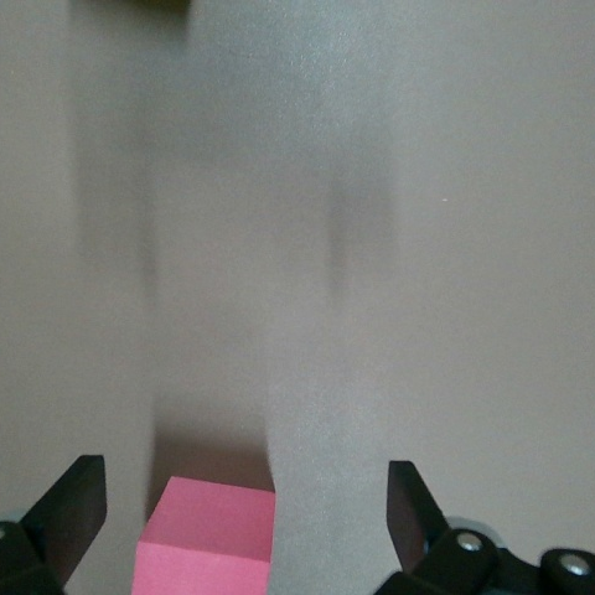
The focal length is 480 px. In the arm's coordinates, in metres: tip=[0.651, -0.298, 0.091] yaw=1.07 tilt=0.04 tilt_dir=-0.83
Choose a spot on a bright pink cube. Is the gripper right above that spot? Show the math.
Bright pink cube: pixel (206, 538)
Spot straight below the gripper: (260, 396)
Error right in the picture ≈ -0.024 m
Error up in the picture ≈ -0.052 m
Picture right, in the arm's axes = (cos(yaw), sin(yaw)) = (cos(1.07), sin(1.07)) = (0.480, 0.877)
Picture up, in the arm's axes = (-sin(yaw), cos(yaw)) = (-0.877, 0.480)
Move = error right × picture right + error up × picture up = -0.024 × (0.480, 0.877) + (-0.052) × (-0.877, 0.480) = (0.034, -0.046) m
Target = tip + move = (0.651, -0.298) + (0.034, -0.046) = (0.685, -0.344) m
Distance to move = √(0.034² + (-0.046)²) = 0.057 m
Lined up (within 0.02 m)? 0.057 ≥ 0.02, so no
